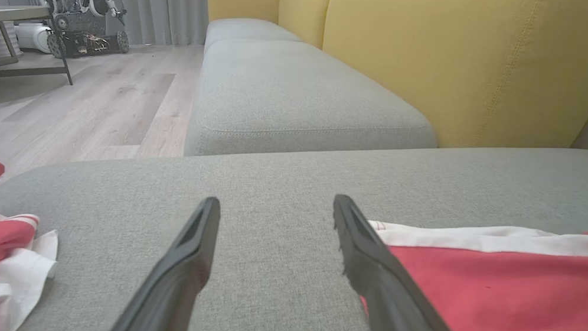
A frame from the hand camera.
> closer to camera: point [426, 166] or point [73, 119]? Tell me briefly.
Between point [426, 166] and point [73, 119], the one more in the foreground is point [426, 166].
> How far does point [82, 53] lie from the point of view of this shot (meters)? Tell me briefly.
In this image, the depth of point [82, 53] is roughly 2.531 meters.
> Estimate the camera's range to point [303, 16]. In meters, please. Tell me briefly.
From the lens, point [303, 16] is about 1.816 meters away.
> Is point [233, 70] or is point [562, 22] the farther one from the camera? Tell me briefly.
Between point [233, 70] and point [562, 22], the more distant from the lens is point [233, 70].
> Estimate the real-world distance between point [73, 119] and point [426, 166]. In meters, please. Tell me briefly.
A straight line from point [73, 119] to point [426, 166] would be 1.590 meters long.
